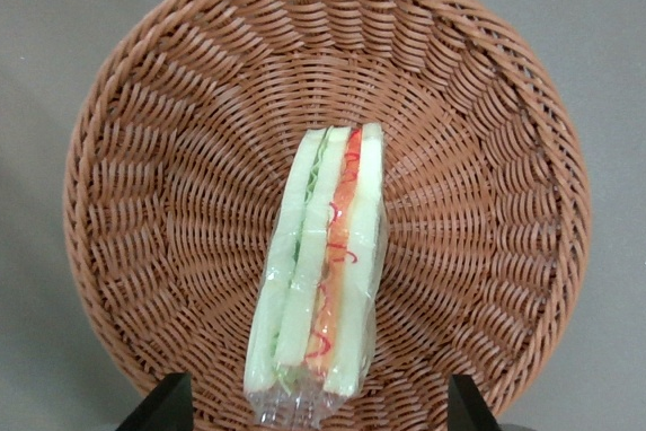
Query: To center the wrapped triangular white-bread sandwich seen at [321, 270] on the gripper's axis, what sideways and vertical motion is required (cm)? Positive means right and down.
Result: -0.3, -3.3
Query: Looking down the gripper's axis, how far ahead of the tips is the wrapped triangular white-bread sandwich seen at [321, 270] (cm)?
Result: 4.1
